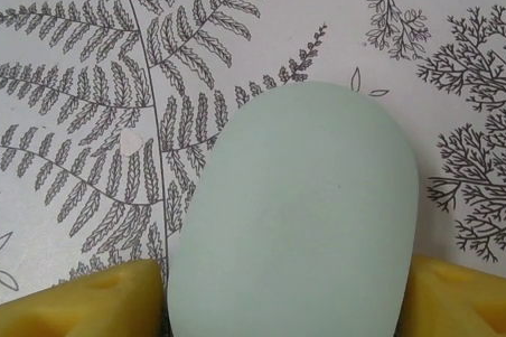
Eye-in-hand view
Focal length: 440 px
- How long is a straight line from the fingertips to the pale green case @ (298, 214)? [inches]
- approx. 0.9 in
